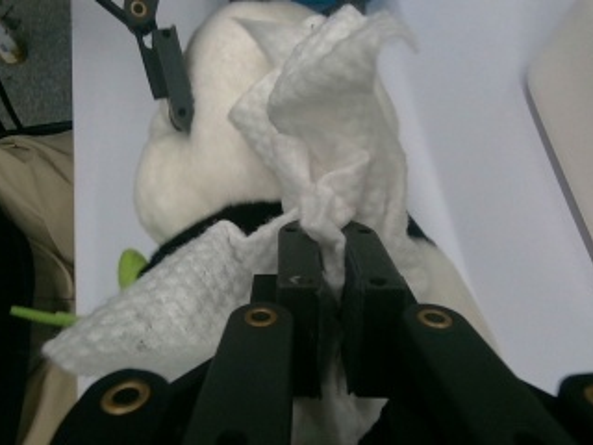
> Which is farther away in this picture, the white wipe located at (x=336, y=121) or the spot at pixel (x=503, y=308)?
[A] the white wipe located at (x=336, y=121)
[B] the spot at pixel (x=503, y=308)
B
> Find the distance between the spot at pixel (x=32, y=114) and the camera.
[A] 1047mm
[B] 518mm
A
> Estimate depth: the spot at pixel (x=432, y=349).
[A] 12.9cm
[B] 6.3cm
B
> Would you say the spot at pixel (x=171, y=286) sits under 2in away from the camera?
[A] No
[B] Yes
A
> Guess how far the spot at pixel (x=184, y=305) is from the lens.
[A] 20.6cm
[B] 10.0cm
B
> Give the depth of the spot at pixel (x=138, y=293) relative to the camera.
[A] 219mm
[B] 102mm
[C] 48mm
B
